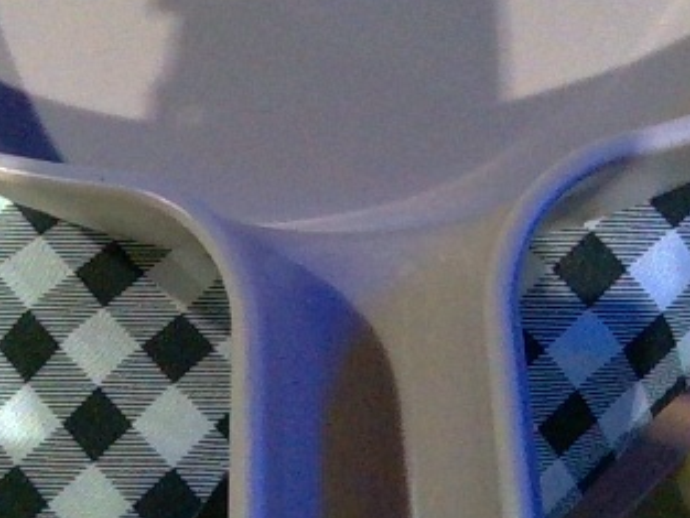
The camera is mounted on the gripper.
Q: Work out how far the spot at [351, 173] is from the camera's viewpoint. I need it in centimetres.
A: Approx. 16.0 centimetres
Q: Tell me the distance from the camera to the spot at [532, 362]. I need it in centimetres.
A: Approx. 16.2 centimetres
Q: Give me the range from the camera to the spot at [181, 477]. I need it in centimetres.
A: Approx. 15.4 centimetres
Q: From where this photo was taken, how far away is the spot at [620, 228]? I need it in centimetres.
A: Approx. 16.6 centimetres
